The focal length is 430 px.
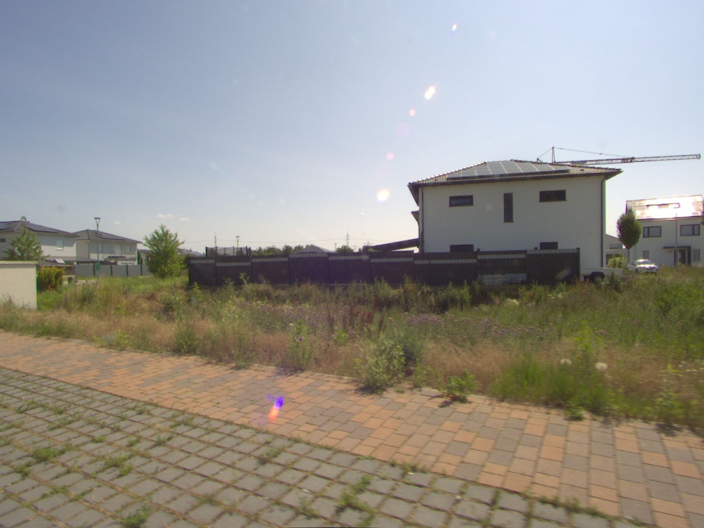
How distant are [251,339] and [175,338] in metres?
1.35

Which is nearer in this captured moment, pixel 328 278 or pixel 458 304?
pixel 458 304

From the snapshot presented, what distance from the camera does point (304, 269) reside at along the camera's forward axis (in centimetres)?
2628

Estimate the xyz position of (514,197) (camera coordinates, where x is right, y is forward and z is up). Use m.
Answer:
(9.90, 27.12, 3.90)

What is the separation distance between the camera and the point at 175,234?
35800mm

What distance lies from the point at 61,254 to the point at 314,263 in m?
46.9

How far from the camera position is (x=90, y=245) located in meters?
63.6

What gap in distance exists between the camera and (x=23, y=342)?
802 centimetres

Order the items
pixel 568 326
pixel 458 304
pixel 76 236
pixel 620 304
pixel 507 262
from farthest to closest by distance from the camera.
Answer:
1. pixel 76 236
2. pixel 507 262
3. pixel 458 304
4. pixel 620 304
5. pixel 568 326

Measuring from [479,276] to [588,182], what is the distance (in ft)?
29.2

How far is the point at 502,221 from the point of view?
27258mm

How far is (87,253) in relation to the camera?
6375cm

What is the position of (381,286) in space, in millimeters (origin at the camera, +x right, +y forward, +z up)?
(1519, 23092, -1167)

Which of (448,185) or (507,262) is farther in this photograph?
(448,185)

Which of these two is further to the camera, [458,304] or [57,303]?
[458,304]

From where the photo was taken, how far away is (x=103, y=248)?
66.1 metres

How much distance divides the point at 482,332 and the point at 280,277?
1883 centimetres

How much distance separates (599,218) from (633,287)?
7.10m

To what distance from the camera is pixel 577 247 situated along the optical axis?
26.4 m

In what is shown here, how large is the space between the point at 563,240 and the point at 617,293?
749 cm

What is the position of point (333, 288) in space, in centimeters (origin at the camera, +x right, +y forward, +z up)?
(-110, 2495, -137)

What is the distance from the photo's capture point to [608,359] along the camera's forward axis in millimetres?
5197

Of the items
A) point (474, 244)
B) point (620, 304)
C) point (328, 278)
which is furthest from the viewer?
point (474, 244)
